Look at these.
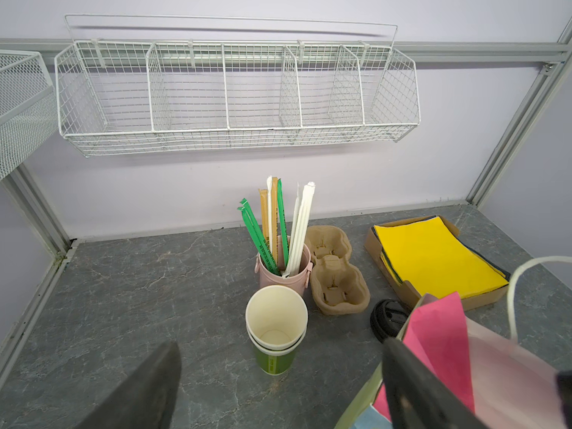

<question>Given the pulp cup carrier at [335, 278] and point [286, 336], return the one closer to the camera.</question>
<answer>point [286, 336]</answer>
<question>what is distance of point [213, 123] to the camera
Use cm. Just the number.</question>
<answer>53.4</answer>
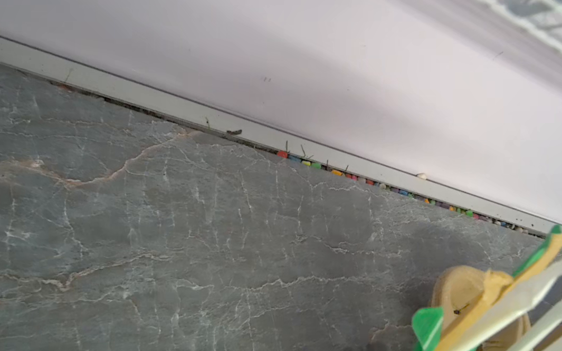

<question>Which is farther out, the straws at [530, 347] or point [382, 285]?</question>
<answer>point [382, 285]</answer>
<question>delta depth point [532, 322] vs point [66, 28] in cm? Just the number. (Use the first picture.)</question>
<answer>14.5</answer>
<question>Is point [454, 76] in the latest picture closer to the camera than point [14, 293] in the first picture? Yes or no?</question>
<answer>yes</answer>
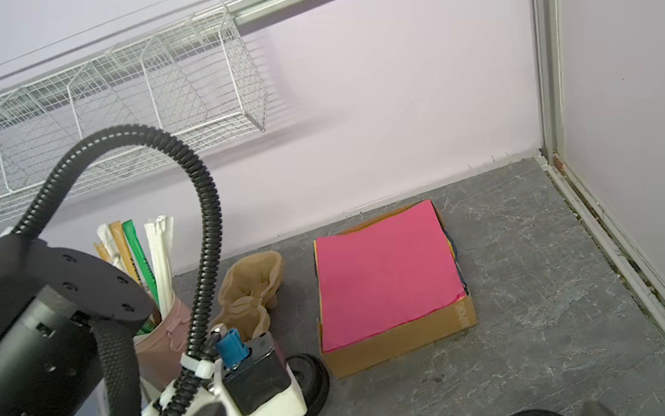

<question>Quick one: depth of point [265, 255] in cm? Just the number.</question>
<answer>73.5</answer>
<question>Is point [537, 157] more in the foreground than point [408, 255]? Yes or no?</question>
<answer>no</answer>
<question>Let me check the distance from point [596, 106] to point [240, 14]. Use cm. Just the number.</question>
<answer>53.2</answer>
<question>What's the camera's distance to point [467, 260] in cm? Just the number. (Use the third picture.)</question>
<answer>60.6</answer>
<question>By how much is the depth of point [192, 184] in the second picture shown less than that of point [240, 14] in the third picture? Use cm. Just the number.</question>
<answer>28.7</answer>
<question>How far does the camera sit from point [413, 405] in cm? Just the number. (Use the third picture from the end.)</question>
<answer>7.4</answer>
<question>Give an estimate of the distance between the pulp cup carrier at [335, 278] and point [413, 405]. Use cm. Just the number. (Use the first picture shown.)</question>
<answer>47.2</answer>
